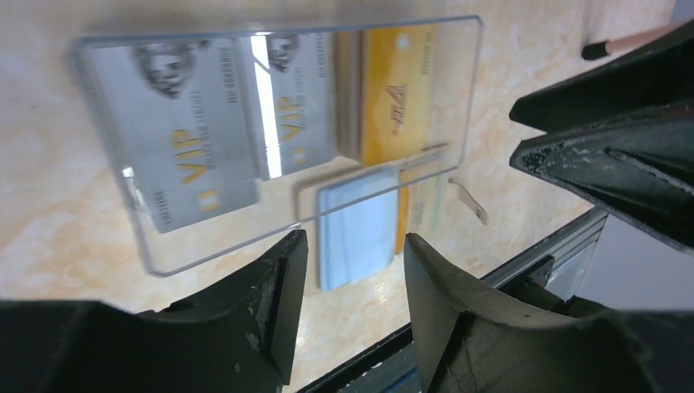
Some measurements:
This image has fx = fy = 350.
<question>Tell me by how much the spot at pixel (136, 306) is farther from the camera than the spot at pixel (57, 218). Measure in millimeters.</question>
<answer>42 millimeters</answer>
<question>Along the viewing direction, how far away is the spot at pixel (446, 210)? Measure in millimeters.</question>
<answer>368 millimeters</answer>
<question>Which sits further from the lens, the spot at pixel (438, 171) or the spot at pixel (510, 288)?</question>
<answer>the spot at pixel (510, 288)</answer>
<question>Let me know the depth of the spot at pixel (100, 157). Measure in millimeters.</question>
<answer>173 millimeters</answer>
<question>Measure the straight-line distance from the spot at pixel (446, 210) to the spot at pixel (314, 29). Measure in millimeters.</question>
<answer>231 millimeters</answer>
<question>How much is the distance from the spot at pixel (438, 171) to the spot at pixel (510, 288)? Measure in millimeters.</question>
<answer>314 millimeters</answer>
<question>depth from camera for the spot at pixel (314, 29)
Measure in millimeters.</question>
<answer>204 millimeters</answer>
